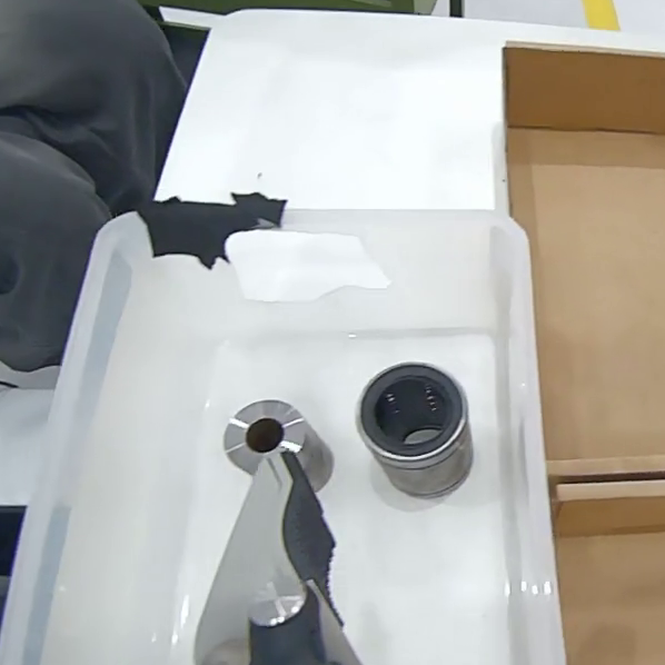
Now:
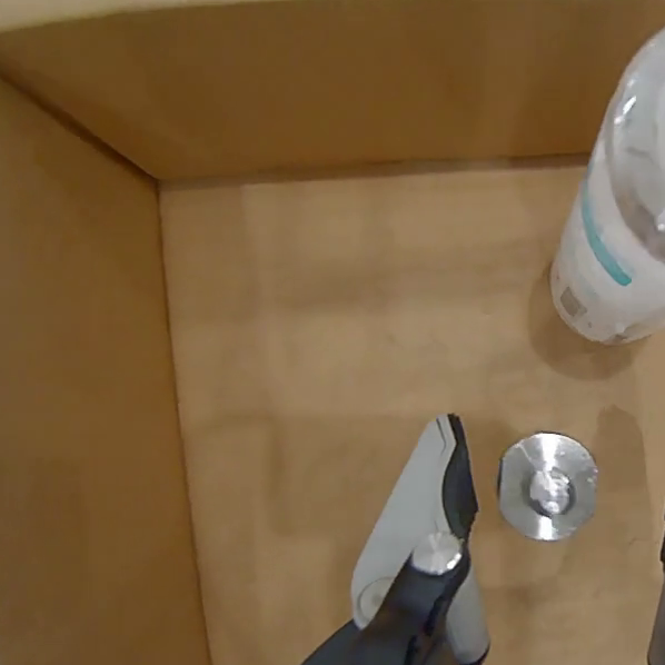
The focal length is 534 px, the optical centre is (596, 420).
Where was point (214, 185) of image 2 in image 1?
[576, 537]
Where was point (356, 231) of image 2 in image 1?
[644, 562]
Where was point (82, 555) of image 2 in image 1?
out of view
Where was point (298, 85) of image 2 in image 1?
[656, 510]
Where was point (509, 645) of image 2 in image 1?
out of view
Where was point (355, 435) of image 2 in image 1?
out of view
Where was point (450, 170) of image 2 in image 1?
out of view
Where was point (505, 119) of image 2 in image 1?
out of view
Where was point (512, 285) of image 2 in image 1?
out of view
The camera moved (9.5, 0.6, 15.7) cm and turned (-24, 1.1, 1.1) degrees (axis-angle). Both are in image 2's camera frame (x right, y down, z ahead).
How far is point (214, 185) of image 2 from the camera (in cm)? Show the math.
Match in image 1: (576, 537)
Lens distortion: too large to triangulate
Estimated depth ≈ 15.2 cm
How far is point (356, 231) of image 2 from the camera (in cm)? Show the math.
Match in image 1: (644, 562)
Lens distortion: small
With the camera's turn undone = (644, 562) rotated by (24, -1.1, -1.1) degrees = (633, 334)
Parallax in x = 633 - 356 = 277 px
Pixels from centre = 633 - 596 = 37 px
Depth = (focal length × move right - pixels from centre × move ahead) / parallax = (534 × 9.5 - 37 × 15.7) / 277 = (5073 - 580.9) / 277 = 4492.1 / 277 = 16.2 cm
